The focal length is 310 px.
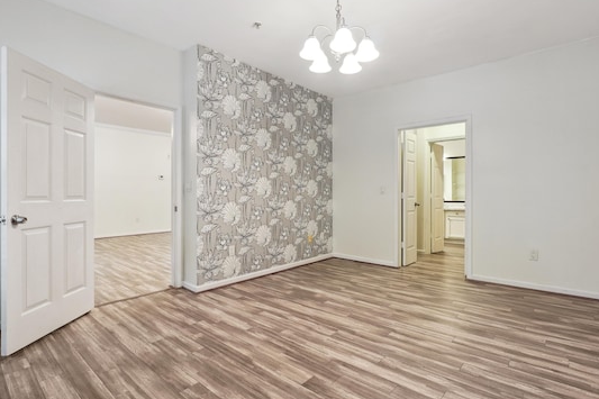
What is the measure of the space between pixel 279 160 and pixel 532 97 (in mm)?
3121

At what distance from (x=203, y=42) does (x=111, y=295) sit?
9.60 ft

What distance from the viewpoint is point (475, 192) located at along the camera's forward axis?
3.94 m

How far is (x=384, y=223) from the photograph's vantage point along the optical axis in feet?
15.7

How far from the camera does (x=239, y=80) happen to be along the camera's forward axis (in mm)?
3875

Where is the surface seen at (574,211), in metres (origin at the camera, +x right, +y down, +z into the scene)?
(2.95, 0.14, 3.32)

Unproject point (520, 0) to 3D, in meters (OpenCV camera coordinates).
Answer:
(1.84, -1.65, 2.61)

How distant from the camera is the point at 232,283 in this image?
3.75 meters

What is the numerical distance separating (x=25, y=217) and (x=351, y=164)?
4153 mm

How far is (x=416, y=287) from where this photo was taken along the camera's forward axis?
367cm

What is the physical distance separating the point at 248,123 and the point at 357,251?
2678 millimetres

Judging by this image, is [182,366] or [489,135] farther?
[489,135]

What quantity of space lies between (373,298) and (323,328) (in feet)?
3.13

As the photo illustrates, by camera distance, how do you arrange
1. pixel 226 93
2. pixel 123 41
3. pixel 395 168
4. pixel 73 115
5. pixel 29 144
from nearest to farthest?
pixel 29 144
pixel 73 115
pixel 123 41
pixel 226 93
pixel 395 168

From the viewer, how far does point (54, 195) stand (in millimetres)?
2456

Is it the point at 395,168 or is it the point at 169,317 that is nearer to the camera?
the point at 169,317

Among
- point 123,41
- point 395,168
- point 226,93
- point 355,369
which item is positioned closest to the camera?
point 355,369

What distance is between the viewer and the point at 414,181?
17.0ft

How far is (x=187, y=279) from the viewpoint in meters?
3.59

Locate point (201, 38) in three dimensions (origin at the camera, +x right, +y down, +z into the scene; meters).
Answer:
(-1.03, -1.70, 3.32)

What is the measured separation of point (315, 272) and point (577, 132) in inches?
134

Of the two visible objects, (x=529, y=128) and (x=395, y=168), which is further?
(x=395, y=168)

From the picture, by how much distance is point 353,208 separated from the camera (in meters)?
5.15
